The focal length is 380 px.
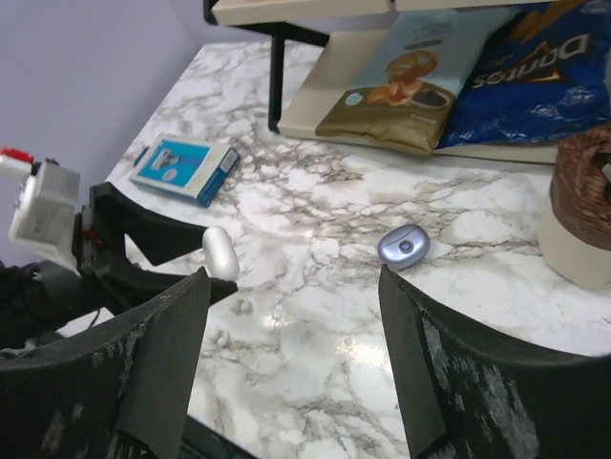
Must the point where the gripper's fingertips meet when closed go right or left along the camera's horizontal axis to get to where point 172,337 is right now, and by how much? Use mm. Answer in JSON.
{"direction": "left", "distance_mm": 33}

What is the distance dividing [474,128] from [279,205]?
0.947 feet

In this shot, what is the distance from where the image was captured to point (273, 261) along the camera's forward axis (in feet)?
1.731

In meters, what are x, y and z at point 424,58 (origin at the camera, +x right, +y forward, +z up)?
(0.164, 0.526, 0.244)

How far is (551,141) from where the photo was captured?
1.397ft

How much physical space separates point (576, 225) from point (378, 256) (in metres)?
0.206

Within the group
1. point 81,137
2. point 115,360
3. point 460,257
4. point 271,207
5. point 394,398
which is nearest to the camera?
point 115,360

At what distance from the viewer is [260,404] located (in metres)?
0.434

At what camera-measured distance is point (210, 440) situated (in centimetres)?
43.5

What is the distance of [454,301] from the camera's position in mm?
416

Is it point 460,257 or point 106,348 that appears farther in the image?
point 460,257

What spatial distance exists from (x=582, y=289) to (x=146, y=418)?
43.1cm

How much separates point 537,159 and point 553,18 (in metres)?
0.183

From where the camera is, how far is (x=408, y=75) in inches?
20.95

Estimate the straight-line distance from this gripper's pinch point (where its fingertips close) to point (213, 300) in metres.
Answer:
0.207

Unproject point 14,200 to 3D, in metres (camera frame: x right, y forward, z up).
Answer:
(-0.530, 0.669, 0.056)

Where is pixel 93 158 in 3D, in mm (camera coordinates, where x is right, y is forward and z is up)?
(-450, 777, 153)

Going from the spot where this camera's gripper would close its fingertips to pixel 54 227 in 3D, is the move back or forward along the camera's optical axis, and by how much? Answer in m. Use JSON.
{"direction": "forward", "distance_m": 0.098}

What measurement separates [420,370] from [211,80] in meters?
0.851

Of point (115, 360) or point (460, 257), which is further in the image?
point (460, 257)

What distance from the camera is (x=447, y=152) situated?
19.79 inches

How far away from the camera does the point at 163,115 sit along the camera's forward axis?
2.695 ft

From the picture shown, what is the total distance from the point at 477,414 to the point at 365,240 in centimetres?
43.2

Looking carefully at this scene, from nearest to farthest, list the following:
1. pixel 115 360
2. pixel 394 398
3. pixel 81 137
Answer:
pixel 115 360
pixel 394 398
pixel 81 137

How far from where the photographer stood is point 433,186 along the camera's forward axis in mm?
498

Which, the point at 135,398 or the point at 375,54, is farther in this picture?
the point at 375,54

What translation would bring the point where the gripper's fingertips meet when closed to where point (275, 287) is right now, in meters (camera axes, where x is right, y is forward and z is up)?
(-0.038, 0.357, -0.055)
